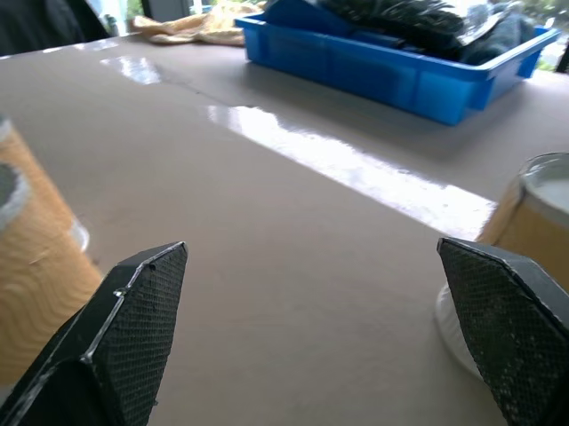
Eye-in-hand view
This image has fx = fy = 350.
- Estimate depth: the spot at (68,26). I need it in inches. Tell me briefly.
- From the lens, the spot at (68,26) is about 39.6 inches away.
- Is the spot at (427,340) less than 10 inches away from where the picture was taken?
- yep
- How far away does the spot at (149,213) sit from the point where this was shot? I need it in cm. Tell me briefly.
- Seen from the camera, the spot at (149,213) lies at a depth of 24.5 centimetres.
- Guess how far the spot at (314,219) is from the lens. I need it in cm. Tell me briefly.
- The spot at (314,219) appears at a camera distance of 23.5 centimetres.
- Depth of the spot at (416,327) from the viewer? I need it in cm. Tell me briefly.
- The depth of the spot at (416,327) is 16.6 centimetres.
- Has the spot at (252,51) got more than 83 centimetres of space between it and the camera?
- nope
